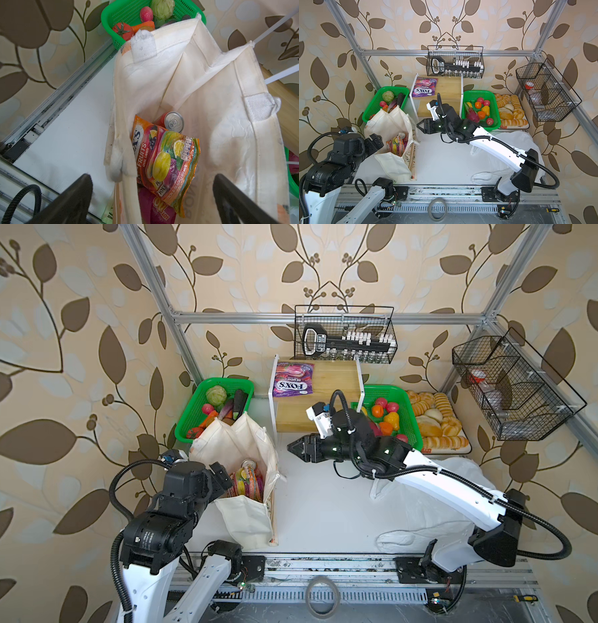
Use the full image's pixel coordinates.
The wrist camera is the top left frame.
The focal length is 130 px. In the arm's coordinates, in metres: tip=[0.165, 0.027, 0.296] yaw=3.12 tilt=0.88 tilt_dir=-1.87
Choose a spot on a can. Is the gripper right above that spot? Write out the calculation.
Can: pixel (174, 121)
Where the gripper would land: (117, 168)
Offset right in the image ~ 0.116 m
Offset up in the image ~ 0.100 m
Image right, in the arm's axes = (cos(yaw), sin(yaw)) = (cos(3.12), sin(3.12)) = (-1.000, 0.022)
Image up, in the arm's axes = (-sin(yaw), cos(yaw)) = (-0.022, -1.000)
Move = offset right * image right + offset up * image up = 0.116 * (-1.000, 0.022) + 0.100 * (-0.022, -1.000) = (-0.118, -0.097) m
New position = tip + move = (0.165, 0.027) + (-0.118, -0.097) = (0.047, -0.070) m
Length of the move = sqrt((-0.118)**2 + (-0.097)**2) = 0.153 m
Lined up (within 0.02 m)? 0.153 >= 0.02, so no
